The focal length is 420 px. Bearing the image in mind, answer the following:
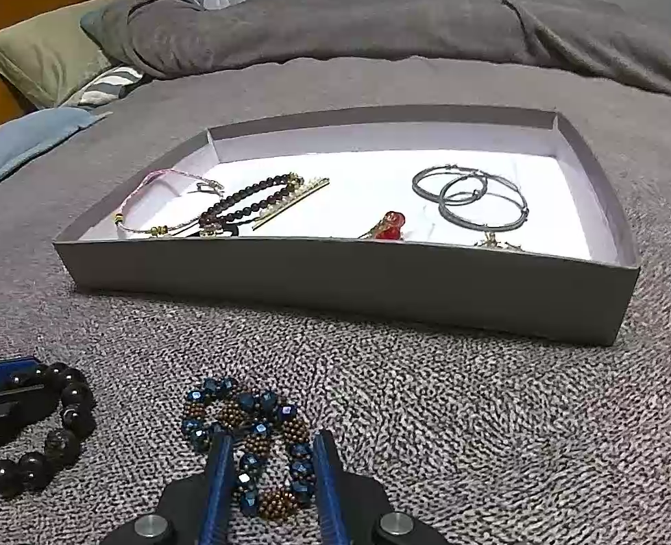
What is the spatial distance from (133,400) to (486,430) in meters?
0.13

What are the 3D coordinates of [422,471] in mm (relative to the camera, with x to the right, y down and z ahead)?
(26, 55, 109)

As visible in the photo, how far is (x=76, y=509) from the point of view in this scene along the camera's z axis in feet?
0.34

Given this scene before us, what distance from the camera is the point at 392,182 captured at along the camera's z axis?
268 millimetres

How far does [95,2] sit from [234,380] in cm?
152.9

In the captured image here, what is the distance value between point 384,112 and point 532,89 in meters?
0.28

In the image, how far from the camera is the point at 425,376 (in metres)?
0.14

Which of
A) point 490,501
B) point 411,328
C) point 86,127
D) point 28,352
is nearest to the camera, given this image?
point 490,501

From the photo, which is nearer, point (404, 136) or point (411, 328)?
point (411, 328)

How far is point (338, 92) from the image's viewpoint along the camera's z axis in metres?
0.51

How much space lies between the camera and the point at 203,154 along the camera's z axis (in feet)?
1.14

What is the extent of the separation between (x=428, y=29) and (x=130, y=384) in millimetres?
723

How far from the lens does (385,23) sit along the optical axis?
67.0 cm

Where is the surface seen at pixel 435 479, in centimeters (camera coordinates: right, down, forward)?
(3.0, 5.6, 10.6)

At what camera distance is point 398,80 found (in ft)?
1.72

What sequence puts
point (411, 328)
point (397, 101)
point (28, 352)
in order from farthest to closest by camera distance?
point (397, 101) > point (28, 352) > point (411, 328)

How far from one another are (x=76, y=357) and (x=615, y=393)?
0.744 feet

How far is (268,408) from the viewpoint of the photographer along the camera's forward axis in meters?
0.13

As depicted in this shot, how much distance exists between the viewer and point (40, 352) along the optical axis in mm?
179

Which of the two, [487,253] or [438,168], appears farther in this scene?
[438,168]

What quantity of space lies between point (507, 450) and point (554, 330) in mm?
52

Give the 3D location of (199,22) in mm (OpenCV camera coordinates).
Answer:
(-333, -702, 970)

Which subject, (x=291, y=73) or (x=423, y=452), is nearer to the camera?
(x=423, y=452)
